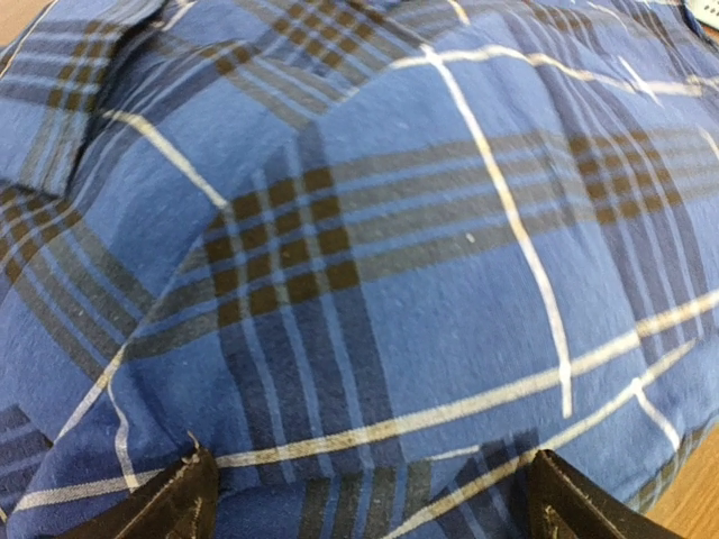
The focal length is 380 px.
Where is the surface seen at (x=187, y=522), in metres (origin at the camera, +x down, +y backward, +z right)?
(0.061, -0.074, -0.046)

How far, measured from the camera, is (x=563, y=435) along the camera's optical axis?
92 millimetres

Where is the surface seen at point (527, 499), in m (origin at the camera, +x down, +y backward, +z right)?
(0.063, -0.090, 0.046)

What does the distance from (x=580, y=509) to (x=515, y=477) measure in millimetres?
31

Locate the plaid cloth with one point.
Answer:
[371,281]

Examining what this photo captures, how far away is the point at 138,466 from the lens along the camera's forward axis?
0.274ft

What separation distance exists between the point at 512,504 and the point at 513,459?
0.015 meters

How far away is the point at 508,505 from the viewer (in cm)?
9.2

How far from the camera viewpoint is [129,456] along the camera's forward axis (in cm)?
8.4

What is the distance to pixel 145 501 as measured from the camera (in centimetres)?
6.2

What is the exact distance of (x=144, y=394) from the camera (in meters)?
0.091

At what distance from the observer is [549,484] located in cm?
7.9

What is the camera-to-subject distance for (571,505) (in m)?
0.067
